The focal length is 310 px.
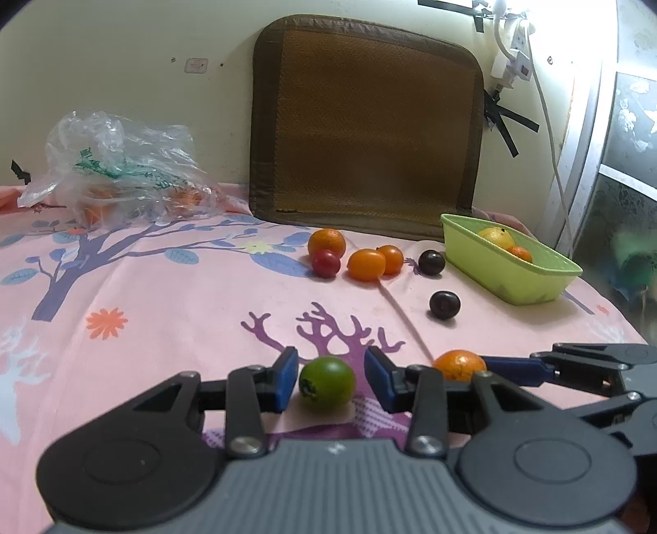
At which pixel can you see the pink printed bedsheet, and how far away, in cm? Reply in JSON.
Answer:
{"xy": [164, 329], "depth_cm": 17.2}

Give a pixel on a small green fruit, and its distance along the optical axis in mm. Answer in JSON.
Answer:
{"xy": [327, 382], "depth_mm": 132}

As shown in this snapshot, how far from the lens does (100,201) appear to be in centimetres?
27.2

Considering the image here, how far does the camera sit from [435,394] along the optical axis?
8.2 centimetres

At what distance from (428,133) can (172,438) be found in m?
0.506

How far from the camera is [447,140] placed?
0.447m

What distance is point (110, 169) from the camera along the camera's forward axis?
0.266 meters

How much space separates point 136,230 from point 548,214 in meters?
0.789

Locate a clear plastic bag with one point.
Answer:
[119,164]

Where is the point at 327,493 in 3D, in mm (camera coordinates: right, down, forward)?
(-1, 36, 43)

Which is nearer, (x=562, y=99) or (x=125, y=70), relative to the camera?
(x=125, y=70)

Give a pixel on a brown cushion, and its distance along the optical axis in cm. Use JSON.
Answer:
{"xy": [366, 123], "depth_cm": 41.3}

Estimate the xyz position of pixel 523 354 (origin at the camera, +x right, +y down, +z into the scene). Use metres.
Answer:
(0.159, 0.061, 0.219)

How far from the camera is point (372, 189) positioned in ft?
1.528

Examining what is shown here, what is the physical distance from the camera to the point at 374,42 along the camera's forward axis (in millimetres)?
347

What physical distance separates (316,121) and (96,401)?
424 mm

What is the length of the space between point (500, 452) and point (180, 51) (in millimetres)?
520

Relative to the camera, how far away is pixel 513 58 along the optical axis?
335 millimetres

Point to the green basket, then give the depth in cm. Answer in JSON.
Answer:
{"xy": [530, 279], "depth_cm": 26.9}

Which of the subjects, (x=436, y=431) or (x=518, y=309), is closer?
(x=436, y=431)

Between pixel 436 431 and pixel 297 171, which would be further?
pixel 297 171

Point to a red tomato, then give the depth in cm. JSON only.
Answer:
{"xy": [325, 263], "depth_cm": 26.7}

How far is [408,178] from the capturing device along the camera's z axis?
0.468 meters
